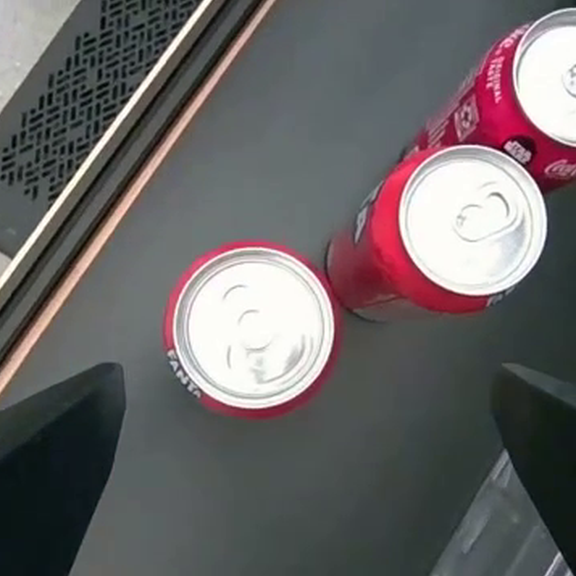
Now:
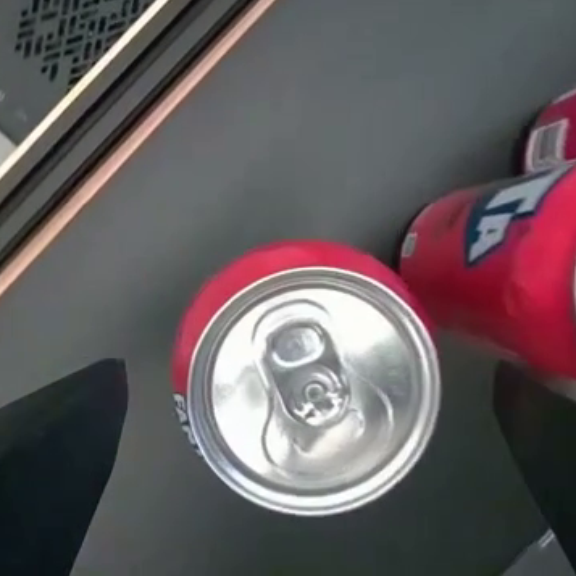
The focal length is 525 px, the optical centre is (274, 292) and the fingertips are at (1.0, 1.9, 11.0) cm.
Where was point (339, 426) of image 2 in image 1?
[275, 347]
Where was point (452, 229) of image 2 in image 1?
[347, 229]
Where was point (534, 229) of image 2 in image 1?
[377, 209]
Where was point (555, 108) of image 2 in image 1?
[412, 141]
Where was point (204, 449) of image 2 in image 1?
[188, 371]
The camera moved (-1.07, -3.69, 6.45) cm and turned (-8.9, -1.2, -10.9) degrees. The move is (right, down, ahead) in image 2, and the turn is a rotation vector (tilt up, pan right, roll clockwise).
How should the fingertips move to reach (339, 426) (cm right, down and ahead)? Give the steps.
Same point in image 1: (275, 347)
Lens distortion: small
Without the rotation = (275, 347) rotated by (8.9, 1.2, 10.9) degrees = (283, 266)
Shift in y = 266 - 426 = -160 px
Pixels from centre = 266 - 292 = -26 px
Depth = (focal length * move down - pixels from centre * move ahead) / shift = (525 * (-3.69) - (-26) * 6.45) / (-160) = (-1937.25 - (-167.7)) / (-160) = -1769.55 / (-160) = 11.1 cm
Right of the camera = (x - centre x) * depth / focal length = (339 - 274) * 11.1 / 525 = 1.4 cm
Down from the camera = (y - centre y) * depth / focal length = (426 - 292) * 11.1 / 525 = 2.8 cm
From the fingertips = (right, down, depth) - fingertips = (1.4, 2.8, 11.1) - (1.0, 1.9, 11.0) = (0.4, 0.9, 0.1) cm
If I closed now, would that point be between the fingertips? yes
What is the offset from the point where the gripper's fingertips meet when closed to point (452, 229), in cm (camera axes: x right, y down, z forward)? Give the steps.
Same point in image 1: (347, 229)
Lens distortion: small
Without the rotation = (347, 229) rotated by (8.9, 1.2, 10.9) degrees = (379, 161)
Shift in x = 379 - 452 = -73 px
Pixels from centre = 379 - 274 = 105 px
Depth = (focal length * move right - pixels from centre * move ahead) / shift = (525 * (-1.07) - 105 * 6.45) / (-73) = (-561.75 - 677.25) / (-73) = -1239 / (-73) = 17.0 cm
Right of the camera = (x - centre x) * depth / focal length = (452 - 274) * 17.0 / 525 = 5.8 cm
Down from the camera = (y - centre y) * depth / focal length = (229 - 292) * 17.0 / 525 = -2.0 cm
From the fingertips = (right, down, depth) - fingertips = (5.8, -2.0, 17.0) - (1.0, 1.9, 11.0) = (4.8, -3.9, 6.0) cm
If I closed now, would that point be between the fingertips? no
